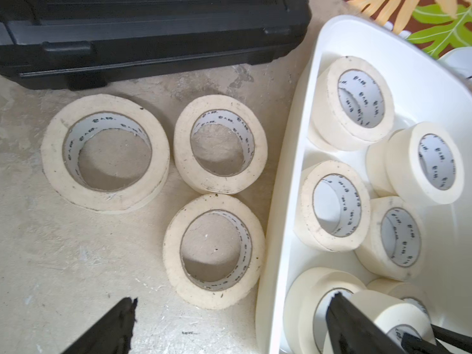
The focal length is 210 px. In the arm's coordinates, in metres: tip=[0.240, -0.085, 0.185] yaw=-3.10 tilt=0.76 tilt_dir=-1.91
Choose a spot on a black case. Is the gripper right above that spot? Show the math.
Black case: pixel (131, 40)
Spot straight below the gripper: (188, 267)
Offset right in the picture ≈ -0.073 m
Offset up in the picture ≈ 0.210 m
Picture right, in the arm's axes = (cos(yaw), sin(yaw)) = (cos(-3.10), sin(-3.10)) = (-0.999, -0.042)
Picture up, in the arm's axes = (-sin(yaw), cos(yaw)) = (0.042, -0.999)
Move = offset right * picture right + offset up * picture up = -0.073 * (-0.999, -0.042) + 0.210 * (0.042, -0.999) = (0.082, -0.207) m
Target = tip + move = (0.240, -0.085) + (0.082, -0.207) = (0.322, -0.292) m
Distance to move = sqrt(0.082^2 + (-0.207)^2) = 0.223 m
Lined up (within 0.02 m)? 0.223 >= 0.02, so no
